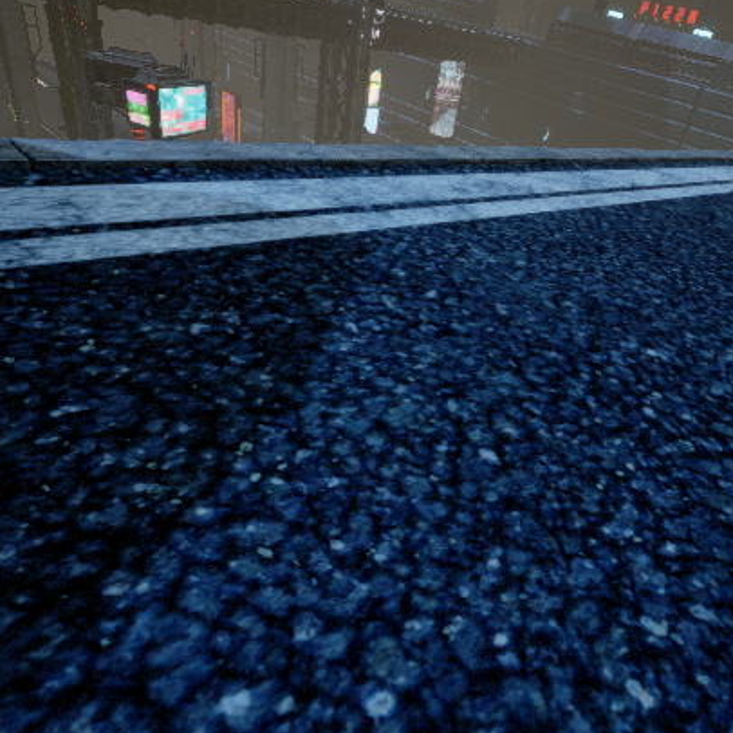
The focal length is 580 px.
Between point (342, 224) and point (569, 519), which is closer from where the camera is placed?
point (569, 519)

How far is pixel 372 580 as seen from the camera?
0.89 m

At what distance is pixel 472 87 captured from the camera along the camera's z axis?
43.9m

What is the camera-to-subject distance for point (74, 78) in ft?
89.9

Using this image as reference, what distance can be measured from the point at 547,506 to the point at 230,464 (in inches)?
24.2

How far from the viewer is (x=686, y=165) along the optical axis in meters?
5.48

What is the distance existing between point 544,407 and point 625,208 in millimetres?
2491

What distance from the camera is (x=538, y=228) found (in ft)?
8.99

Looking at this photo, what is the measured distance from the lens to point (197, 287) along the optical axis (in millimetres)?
1696

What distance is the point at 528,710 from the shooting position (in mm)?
725

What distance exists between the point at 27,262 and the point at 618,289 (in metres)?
1.93

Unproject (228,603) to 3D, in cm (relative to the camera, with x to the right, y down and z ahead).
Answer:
(-20, 35, 83)

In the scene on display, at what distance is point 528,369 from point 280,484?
2.65 ft

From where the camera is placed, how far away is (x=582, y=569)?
954 millimetres

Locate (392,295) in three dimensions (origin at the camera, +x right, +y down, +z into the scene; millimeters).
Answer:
(92, -214, 1847)

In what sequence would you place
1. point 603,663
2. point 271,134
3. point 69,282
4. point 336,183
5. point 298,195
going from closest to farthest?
point 603,663 < point 69,282 < point 298,195 < point 336,183 < point 271,134

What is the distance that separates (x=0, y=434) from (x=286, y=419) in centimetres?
49

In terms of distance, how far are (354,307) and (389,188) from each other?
1347mm

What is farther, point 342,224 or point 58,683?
point 342,224

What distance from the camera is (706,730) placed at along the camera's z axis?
2.35 feet

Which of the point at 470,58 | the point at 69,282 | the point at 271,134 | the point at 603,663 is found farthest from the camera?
the point at 271,134

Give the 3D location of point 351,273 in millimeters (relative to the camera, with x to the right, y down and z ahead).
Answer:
(-38, -291, 1944)

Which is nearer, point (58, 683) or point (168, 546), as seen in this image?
point (58, 683)
